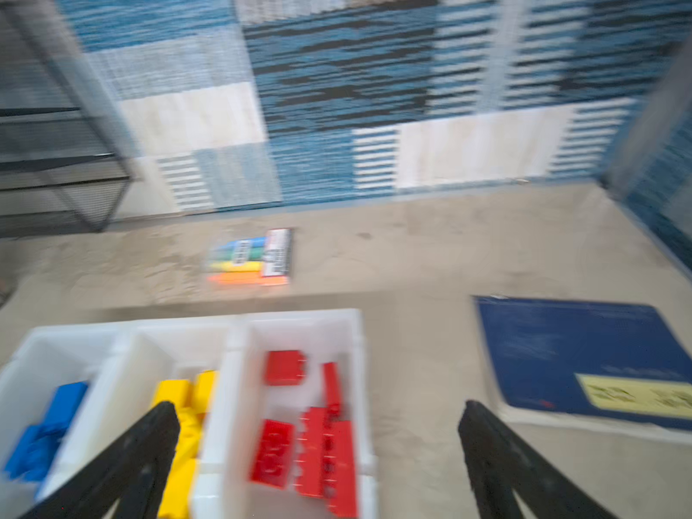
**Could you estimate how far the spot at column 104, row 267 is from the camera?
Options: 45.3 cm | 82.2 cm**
45.3 cm

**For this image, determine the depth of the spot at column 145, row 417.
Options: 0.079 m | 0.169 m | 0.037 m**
0.079 m

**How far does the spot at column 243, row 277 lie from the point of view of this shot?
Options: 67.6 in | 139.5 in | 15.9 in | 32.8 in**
15.9 in

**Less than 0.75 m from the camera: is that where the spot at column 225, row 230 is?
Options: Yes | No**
Yes

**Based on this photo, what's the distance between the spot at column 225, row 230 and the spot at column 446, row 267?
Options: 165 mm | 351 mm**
351 mm

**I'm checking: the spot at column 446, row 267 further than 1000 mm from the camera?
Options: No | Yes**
No

